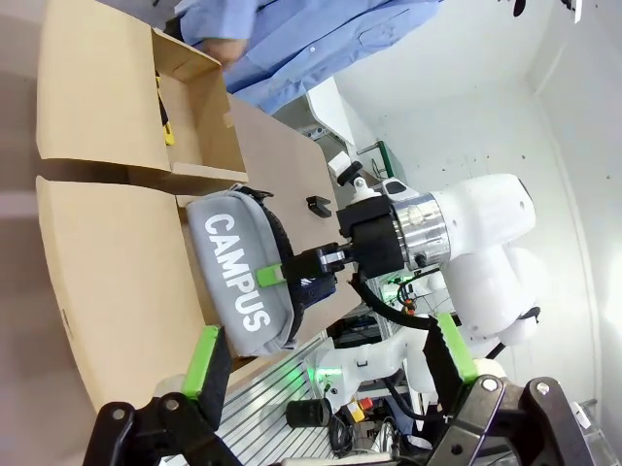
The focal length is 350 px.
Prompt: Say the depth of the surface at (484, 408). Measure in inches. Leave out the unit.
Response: 3.1

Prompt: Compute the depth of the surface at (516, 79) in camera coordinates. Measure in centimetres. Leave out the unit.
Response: 299.2

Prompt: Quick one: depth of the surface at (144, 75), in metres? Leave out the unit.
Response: 0.390

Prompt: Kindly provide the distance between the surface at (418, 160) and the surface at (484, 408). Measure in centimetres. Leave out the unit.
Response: 364.9

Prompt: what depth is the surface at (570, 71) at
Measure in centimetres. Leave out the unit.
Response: 223.4

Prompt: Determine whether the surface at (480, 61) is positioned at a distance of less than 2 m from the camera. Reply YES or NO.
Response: NO

